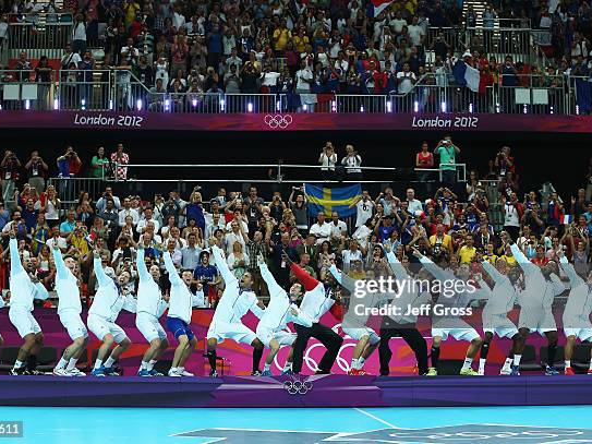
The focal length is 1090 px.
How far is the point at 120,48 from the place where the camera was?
30.0 meters

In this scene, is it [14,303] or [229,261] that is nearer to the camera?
[14,303]

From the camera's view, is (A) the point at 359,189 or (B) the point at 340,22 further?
(B) the point at 340,22

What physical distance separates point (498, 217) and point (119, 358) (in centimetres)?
1060

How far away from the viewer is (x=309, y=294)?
1830cm

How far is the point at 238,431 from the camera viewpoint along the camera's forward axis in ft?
49.0

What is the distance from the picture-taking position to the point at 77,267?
818 inches

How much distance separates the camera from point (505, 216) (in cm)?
2593

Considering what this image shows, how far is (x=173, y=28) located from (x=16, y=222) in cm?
912

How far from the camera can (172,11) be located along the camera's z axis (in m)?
31.0

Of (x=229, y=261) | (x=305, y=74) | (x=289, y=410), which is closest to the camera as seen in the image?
(x=289, y=410)

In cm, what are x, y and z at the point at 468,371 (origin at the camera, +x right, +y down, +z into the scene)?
(297, 257, 1889)

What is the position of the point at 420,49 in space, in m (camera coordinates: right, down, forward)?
(3.42, -4.74, 30.14)

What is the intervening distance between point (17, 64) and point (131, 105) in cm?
332

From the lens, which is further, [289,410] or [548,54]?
[548,54]

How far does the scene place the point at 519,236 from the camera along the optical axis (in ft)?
81.5

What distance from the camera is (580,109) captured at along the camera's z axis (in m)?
29.1

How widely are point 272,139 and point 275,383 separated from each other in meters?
14.4

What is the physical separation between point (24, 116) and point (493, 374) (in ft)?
49.6

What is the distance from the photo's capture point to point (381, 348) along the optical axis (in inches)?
735

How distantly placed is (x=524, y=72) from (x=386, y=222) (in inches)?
326

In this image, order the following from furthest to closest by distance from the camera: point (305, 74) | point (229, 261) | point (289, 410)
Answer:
point (305, 74), point (229, 261), point (289, 410)

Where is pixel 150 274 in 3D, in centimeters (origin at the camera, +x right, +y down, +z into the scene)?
(-249, 90, 1880)
